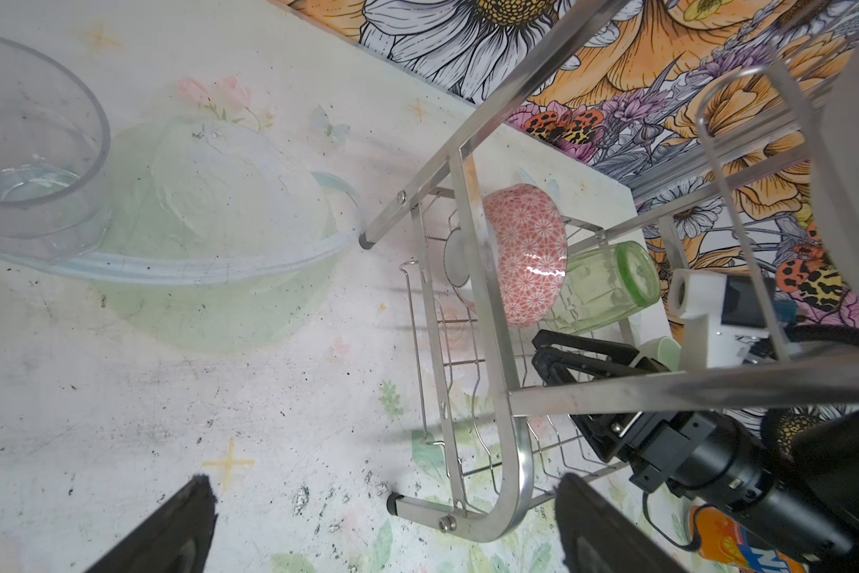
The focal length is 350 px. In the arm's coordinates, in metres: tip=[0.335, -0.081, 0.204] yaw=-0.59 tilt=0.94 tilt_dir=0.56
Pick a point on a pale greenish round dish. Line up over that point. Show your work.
Pale greenish round dish: at (204, 215)
Spot straight below the gripper: (250, 464)
Gap right in the image ≈ -0.059 m
Gap up in the image ≈ 0.174 m
Image right, in the arm's axes = (cos(yaw), sin(yaw)) = (cos(-0.59), sin(-0.59)) = (0.831, -0.556)
Image up, in the arm's axes = (-sin(yaw), cos(yaw)) = (0.556, 0.831)
Move = gap right × image right + gap up × image up = -0.059 × (0.831, -0.556) + 0.174 × (0.556, 0.831) = (0.048, 0.177) m
Goal = tip + move = (0.335, -0.081) + (0.048, 0.177) = (0.383, 0.096) m
Distance to move = √(0.048² + 0.177²) = 0.183 m
Lined up to begin with (within 0.02 m)? 0.183 ≥ 0.02, so no
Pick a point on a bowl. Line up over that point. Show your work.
Bowl: at (526, 258)
Spot straight below the gripper: (250, 464)
Gap right in the image ≈ 0.151 m
Gap up in the image ≈ 0.130 m
Image right, in the arm's axes = (cos(yaw), sin(yaw)) = (cos(-0.59), sin(-0.59)) = (0.831, -0.556)
Image up, in the arm's axes = (-sin(yaw), cos(yaw)) = (0.556, 0.831)
Move = gap right × image right + gap up × image up = 0.151 × (0.831, -0.556) + 0.130 × (0.556, 0.831) = (0.198, 0.024) m
Goal = tip + move = (0.335, -0.081) + (0.198, 0.024) = (0.533, -0.057) m
Distance to move = √(0.198² + 0.024²) = 0.199 m
Lined up to begin with (within 0.02 m)? 0.199 ≥ 0.02, so no
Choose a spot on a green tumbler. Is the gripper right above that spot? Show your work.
Green tumbler: at (606, 284)
Spot straight below the gripper: (250, 464)
Gap right in the image ≈ 0.284 m
Gap up in the image ≈ 0.143 m
Image right, in the arm's axes = (cos(yaw), sin(yaw)) = (cos(-0.59), sin(-0.59)) = (0.831, -0.556)
Image up, in the arm's axes = (-sin(yaw), cos(yaw)) = (0.556, 0.831)
Move = gap right × image right + gap up × image up = 0.284 × (0.831, -0.556) + 0.143 × (0.556, 0.831) = (0.316, -0.039) m
Goal = tip + move = (0.335, -0.081) + (0.316, -0.039) = (0.651, -0.120) m
Distance to move = √(0.316² + (-0.039)²) = 0.318 m
Lined up (within 0.02 m)? 0.318 ≥ 0.02, so no
